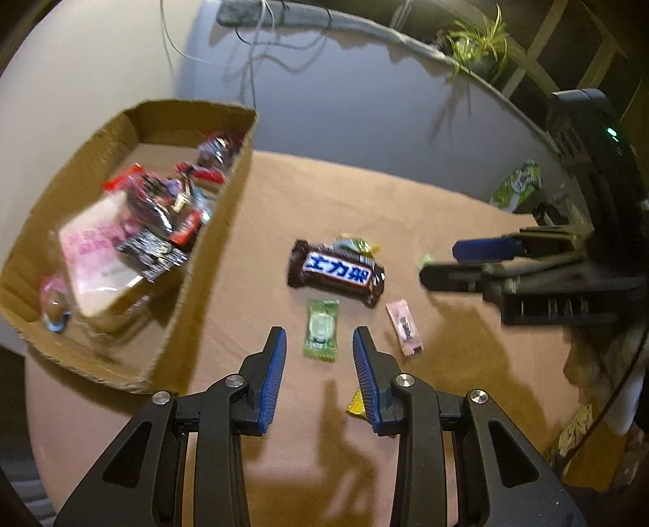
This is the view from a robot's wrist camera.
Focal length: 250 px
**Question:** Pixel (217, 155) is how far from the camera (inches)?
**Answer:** 8 inches

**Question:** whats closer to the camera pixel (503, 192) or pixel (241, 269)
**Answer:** pixel (241, 269)

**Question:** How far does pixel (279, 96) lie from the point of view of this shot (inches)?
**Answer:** 20 inches

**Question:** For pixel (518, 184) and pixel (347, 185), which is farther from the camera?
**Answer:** pixel (518, 184)

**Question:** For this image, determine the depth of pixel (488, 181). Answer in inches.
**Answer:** 30 inches

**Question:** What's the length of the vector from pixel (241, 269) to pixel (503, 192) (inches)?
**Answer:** 40 inches

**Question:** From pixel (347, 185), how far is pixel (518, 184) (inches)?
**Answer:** 33 inches

